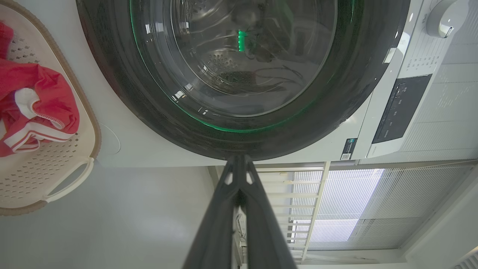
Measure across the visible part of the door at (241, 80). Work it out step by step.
Actual size ≈ 46.1 cm
Opposite edges: (106, 80), (379, 80)
Apparent size = 379 - 106 = 273 px
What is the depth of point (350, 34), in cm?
27.2
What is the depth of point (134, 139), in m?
0.437
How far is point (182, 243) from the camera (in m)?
1.079
